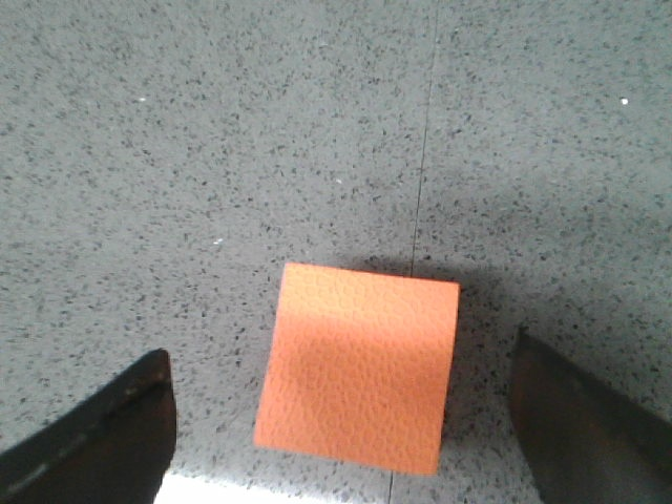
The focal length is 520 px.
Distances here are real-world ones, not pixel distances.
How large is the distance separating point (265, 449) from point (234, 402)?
2.4 centimetres

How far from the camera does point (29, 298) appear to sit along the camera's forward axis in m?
0.26

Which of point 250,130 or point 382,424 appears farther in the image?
point 250,130

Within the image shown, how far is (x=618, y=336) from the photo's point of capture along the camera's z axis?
21.9 centimetres

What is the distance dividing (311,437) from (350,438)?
1.2cm

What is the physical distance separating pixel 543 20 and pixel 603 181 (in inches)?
3.59

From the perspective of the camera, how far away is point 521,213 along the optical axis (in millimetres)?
239

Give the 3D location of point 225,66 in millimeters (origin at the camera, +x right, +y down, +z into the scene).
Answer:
(-59, -95, 284)

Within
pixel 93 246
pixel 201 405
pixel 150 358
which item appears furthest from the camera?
pixel 93 246

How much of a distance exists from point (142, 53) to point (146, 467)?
0.26 m

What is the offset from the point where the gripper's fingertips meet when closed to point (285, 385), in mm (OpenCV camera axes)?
(-19, 16, 54)

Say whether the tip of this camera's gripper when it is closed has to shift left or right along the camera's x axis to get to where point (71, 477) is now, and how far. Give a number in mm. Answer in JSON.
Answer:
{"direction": "left", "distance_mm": 40}

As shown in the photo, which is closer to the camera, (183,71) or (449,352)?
(449,352)

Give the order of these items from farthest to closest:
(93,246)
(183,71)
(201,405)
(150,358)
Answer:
(183,71), (93,246), (201,405), (150,358)

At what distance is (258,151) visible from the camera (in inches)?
10.47

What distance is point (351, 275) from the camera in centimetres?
17.9

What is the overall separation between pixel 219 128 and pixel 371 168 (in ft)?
0.27

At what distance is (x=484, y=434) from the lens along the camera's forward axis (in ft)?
0.71

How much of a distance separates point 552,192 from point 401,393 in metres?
0.13

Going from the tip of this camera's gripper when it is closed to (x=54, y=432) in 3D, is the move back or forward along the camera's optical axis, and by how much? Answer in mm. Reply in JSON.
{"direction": "back", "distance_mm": 35}

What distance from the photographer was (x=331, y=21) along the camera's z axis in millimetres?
283

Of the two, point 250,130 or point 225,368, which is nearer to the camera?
point 225,368

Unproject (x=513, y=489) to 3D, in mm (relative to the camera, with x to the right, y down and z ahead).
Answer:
(72, 100, 208)

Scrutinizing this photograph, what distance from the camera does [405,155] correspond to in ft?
0.83

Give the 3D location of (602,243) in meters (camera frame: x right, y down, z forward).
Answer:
(0.119, 0.001, 0.231)

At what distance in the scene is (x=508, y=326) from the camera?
0.23 metres

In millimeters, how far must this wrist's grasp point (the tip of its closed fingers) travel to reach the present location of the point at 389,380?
54
